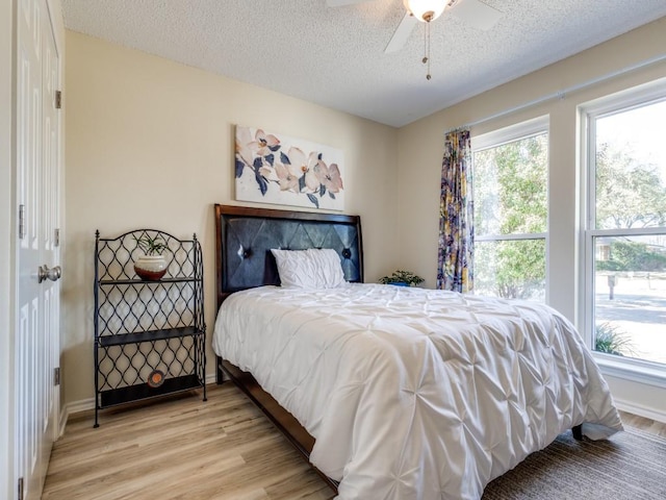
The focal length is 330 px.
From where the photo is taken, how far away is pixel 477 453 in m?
1.24

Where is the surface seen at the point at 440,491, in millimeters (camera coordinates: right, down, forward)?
(359, 802, 1099)

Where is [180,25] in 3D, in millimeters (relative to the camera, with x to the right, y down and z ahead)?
(-1062, -1562, 2299)

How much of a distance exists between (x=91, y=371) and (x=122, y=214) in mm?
1146

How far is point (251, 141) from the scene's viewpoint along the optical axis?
303 centimetres

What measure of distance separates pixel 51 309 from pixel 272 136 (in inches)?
85.3

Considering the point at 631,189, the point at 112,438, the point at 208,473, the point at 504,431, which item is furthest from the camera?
the point at 631,189

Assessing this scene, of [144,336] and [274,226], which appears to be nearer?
[144,336]

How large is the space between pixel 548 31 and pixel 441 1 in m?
1.21

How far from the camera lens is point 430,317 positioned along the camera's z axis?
1578 millimetres

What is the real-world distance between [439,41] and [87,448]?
11.5 ft

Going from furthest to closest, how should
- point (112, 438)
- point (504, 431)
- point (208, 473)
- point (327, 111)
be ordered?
point (327, 111) → point (112, 438) → point (208, 473) → point (504, 431)

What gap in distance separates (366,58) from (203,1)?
4.14 ft

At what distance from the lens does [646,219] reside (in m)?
2.38

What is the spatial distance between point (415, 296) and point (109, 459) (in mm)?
2003

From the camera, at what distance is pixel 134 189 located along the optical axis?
2.52m

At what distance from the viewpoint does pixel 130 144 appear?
99.0 inches

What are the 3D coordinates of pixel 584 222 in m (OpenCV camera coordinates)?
(2.02, -0.22, 2.66)

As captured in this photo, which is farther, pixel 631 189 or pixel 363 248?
pixel 363 248

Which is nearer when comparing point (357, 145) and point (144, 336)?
point (144, 336)

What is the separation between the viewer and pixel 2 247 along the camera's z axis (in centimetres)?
92

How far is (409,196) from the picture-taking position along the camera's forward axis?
13.3 feet

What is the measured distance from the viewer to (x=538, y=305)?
6.35 ft
